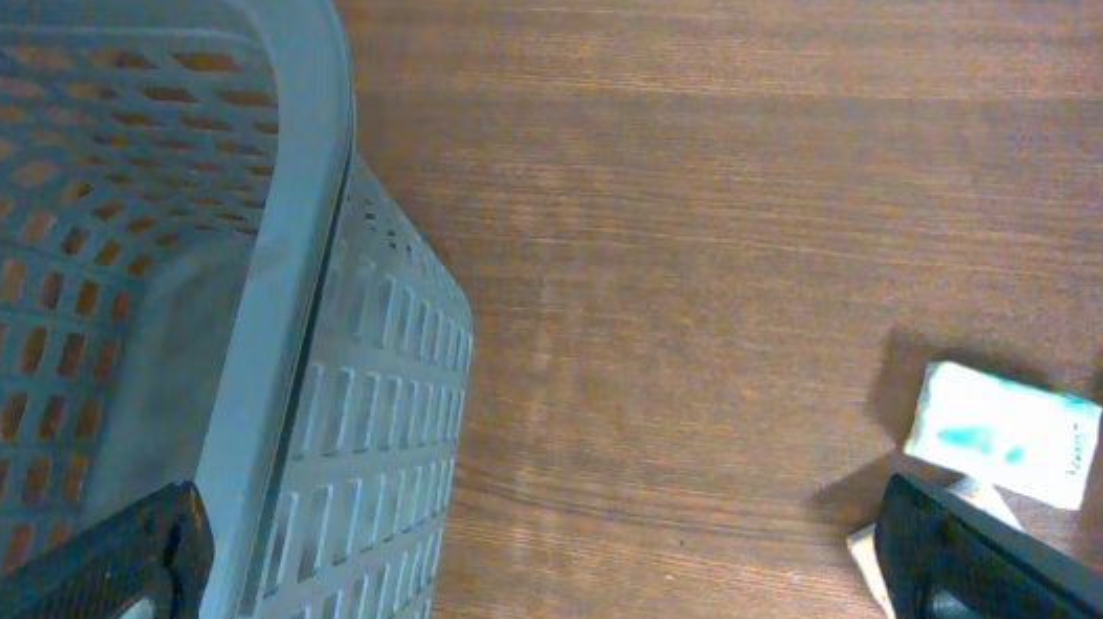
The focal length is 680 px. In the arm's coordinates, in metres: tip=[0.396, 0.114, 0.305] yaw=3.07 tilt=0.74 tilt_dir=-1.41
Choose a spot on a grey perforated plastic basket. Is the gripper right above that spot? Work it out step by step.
Grey perforated plastic basket: pixel (130, 189)
Going straight down, the gripper lands at: (659, 469)
Offset right in the picture ≈ -0.281 m
Offset up in the picture ≈ 0.149 m
Picture right, in the arm's axes = (cos(yaw), sin(yaw)) = (cos(3.07), sin(3.07)) = (-0.997, 0.072)
Picture up, in the arm's axes = (-sin(yaw), cos(yaw)) = (-0.072, -0.997)
Move = offset right × picture right + offset up × picture up = -0.281 × (-0.997, 0.072) + 0.149 × (-0.072, -0.997) = (0.269, -0.169) m
Target = tip + move = (0.396, 0.114) + (0.269, -0.169) = (0.665, -0.055) m
Length of the move = √(0.269² + (-0.169)²) = 0.318 m
Lined up (within 0.02 m)? 0.318 ≥ 0.02, so no
